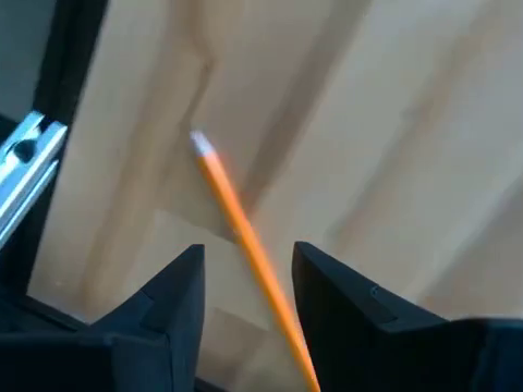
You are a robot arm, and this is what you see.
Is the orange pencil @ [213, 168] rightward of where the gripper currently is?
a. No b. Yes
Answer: a
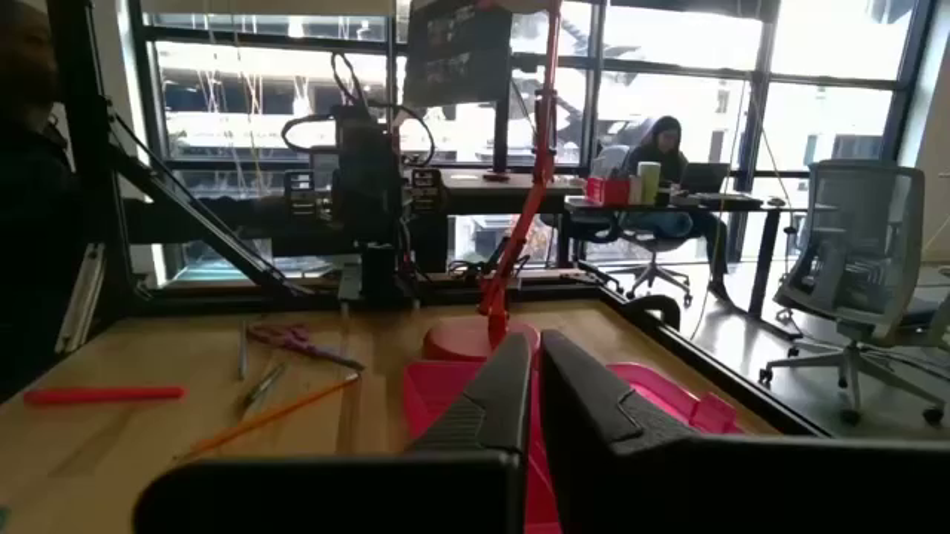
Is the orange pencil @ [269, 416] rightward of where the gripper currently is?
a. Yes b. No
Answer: b
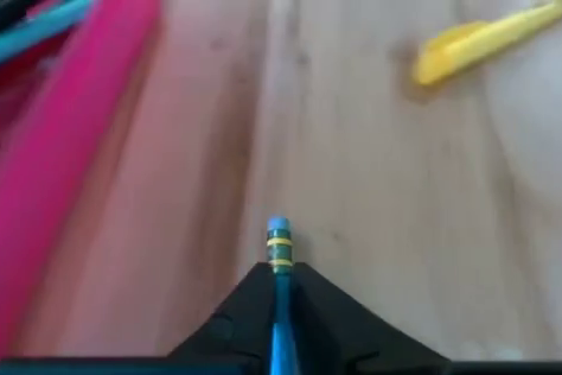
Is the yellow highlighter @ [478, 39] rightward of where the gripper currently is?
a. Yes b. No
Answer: a
